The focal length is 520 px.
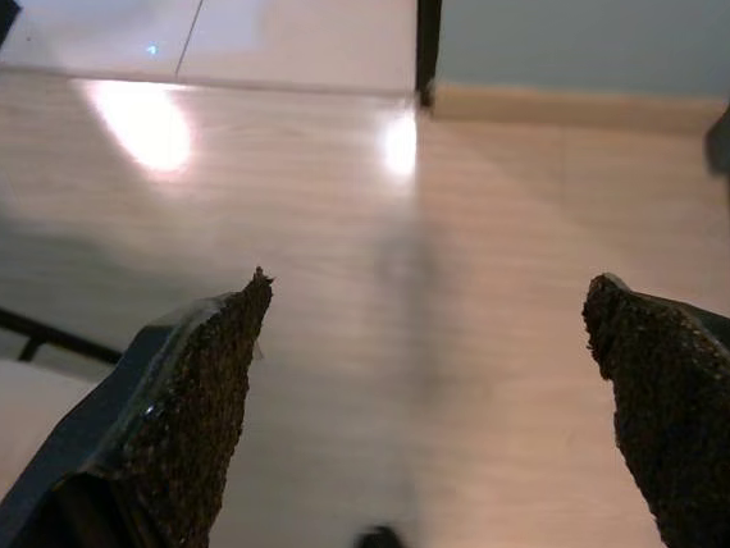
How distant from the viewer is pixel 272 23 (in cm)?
100.4

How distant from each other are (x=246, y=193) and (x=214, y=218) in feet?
0.213

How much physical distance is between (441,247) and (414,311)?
110 millimetres

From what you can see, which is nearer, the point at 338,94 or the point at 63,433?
the point at 63,433

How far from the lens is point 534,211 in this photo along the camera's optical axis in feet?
2.656

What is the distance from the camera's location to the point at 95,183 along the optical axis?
0.895 metres

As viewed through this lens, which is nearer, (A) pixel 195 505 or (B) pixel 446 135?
(A) pixel 195 505

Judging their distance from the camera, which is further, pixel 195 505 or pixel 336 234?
pixel 336 234

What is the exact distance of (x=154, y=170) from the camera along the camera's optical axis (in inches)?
35.06

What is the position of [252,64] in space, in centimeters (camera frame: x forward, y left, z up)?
(96.3, 21.1, 39.6)

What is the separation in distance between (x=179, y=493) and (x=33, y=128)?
3.688 ft

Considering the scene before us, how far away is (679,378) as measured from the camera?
7.4 cm

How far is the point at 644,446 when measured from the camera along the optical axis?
0.083 m

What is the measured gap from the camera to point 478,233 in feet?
2.644

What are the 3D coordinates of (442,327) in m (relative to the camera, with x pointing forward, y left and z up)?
(0.778, -0.117, -0.079)

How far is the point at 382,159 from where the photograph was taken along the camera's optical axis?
854 mm

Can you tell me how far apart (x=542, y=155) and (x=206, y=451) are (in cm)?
85.7

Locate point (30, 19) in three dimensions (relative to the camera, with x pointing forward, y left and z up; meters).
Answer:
(1.113, 0.729, 0.553)

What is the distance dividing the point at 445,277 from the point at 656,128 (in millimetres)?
441

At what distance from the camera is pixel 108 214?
867mm

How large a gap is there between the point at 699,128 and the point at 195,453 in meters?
0.988
